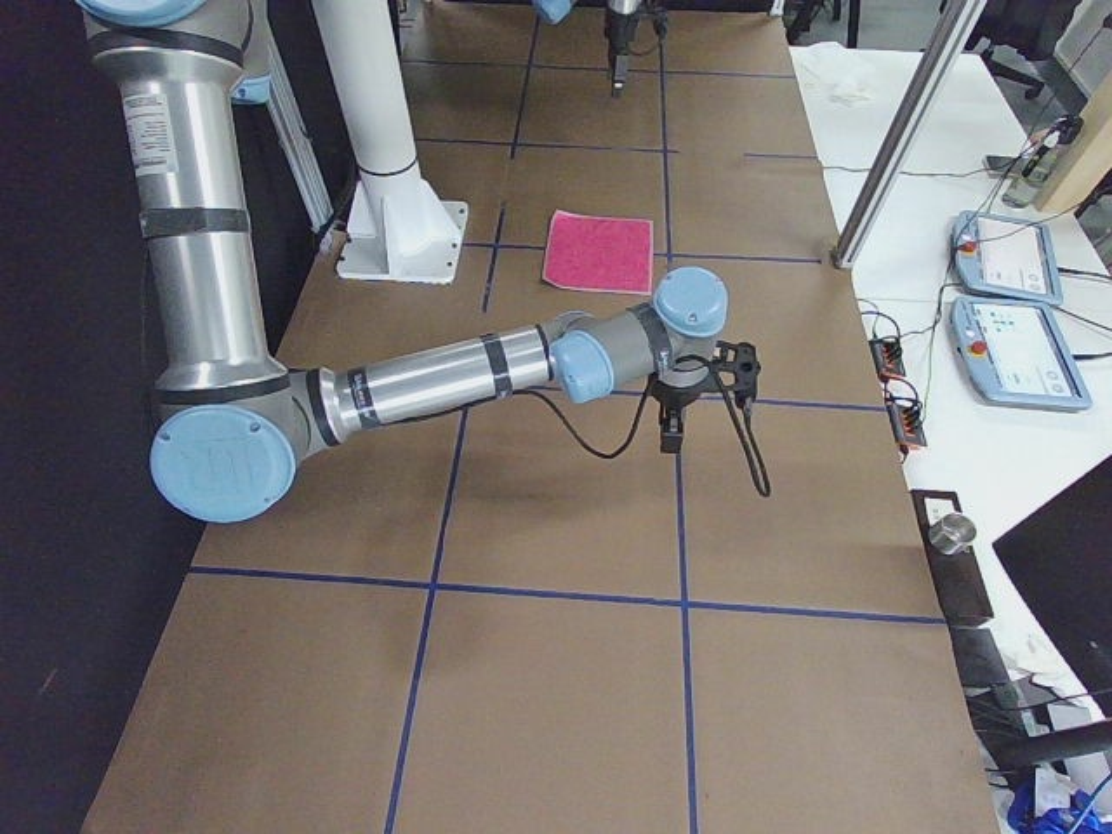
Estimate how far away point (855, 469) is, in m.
1.141
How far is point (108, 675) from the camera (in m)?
1.012
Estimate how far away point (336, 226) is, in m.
1.444
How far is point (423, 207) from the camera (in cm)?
137.9
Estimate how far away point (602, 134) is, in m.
1.727
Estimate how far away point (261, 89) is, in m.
0.680
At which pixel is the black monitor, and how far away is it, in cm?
(1059, 558), 88.5 cm
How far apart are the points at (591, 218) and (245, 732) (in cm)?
121.5
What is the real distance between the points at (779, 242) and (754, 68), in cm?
79.0
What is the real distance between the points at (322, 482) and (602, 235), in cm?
83.4
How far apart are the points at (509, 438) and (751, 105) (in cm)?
129.5
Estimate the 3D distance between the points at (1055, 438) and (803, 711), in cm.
85.1
